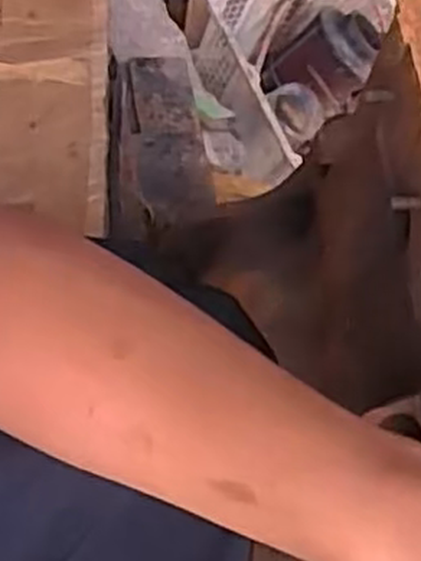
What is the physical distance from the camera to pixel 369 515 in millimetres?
289

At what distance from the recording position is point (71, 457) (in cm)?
35.6

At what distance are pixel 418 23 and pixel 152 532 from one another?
277 mm

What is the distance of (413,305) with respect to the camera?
43.3 centimetres

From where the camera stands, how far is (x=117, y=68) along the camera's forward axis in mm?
954

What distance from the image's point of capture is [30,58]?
870 mm

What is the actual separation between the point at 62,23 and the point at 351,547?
0.73 m

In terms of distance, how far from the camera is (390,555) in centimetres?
28.3

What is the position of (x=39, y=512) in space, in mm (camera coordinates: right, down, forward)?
(-81, 108, 426)

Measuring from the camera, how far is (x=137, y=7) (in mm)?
1044

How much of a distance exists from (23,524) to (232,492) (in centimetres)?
15.5

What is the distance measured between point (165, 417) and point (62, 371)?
0.04 metres

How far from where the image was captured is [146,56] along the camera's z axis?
99.2 centimetres

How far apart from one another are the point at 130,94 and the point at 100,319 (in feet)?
2.14

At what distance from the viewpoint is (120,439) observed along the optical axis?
1.090 ft

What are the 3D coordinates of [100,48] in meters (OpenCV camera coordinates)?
(-0.113, -0.239, 0.867)

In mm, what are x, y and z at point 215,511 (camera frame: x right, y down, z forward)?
(1, 81, 329)
